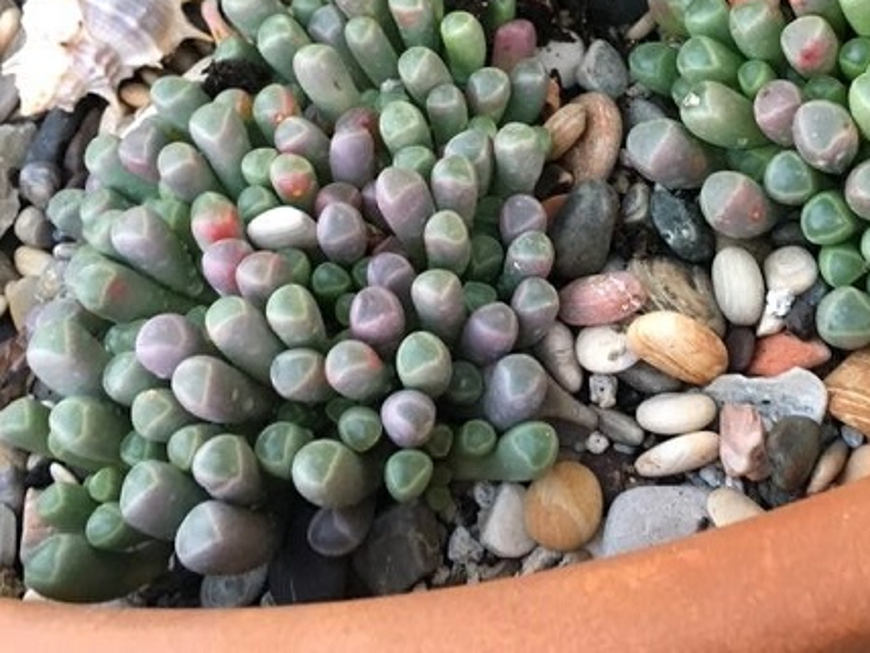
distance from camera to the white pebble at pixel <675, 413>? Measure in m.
That's 0.379 m.
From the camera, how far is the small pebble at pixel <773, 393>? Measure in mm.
Somewhere near 378 mm.
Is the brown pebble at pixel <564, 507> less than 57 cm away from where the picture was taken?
yep
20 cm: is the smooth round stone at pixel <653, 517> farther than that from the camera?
yep
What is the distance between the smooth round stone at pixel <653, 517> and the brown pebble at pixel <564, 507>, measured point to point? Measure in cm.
Estimated: 1.5 cm.
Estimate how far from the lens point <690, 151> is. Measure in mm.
Around 380 mm.
